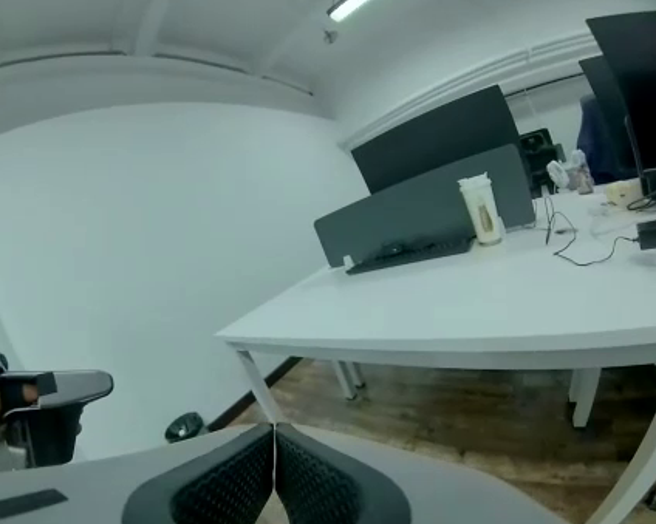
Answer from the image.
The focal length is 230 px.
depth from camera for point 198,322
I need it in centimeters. 132.5 cm.
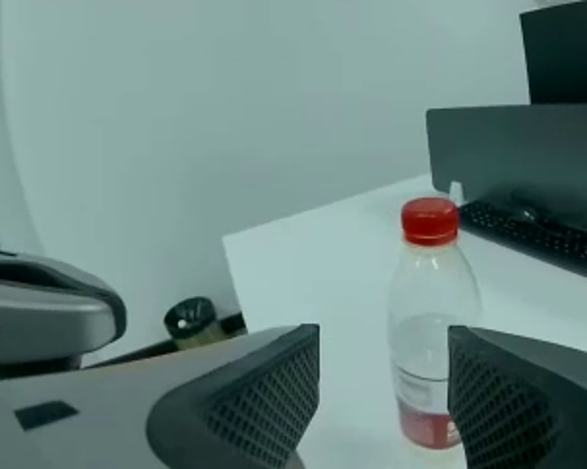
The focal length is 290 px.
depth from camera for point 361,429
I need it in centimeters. 27.1 cm.
